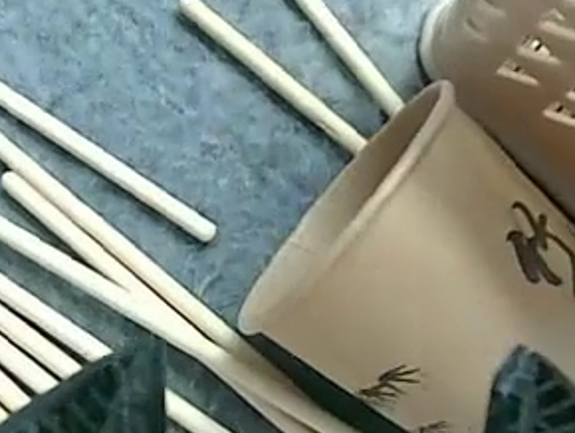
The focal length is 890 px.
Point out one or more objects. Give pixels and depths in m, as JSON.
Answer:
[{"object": "paper cup", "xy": [455, 294], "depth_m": 0.181}]

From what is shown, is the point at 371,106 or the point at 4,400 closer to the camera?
the point at 4,400

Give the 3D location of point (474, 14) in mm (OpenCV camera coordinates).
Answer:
(45, -49, 221)

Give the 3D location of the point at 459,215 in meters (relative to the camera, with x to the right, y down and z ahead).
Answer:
(0.034, 0.000, 0.181)

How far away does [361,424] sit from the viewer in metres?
0.240

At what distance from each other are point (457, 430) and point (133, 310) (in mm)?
87

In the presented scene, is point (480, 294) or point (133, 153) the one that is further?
point (133, 153)

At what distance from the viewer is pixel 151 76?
252mm

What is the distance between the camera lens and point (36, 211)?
23.9 centimetres

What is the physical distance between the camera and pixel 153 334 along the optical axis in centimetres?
23.9

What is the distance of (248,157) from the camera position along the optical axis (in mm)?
250

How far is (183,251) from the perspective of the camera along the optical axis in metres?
0.244

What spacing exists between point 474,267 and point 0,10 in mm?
156

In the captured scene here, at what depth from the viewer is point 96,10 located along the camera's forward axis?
255 millimetres

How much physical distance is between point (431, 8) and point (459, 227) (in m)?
0.101

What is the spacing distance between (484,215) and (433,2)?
0.101m

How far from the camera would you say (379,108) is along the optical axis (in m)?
0.256

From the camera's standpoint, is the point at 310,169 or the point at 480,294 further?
the point at 310,169
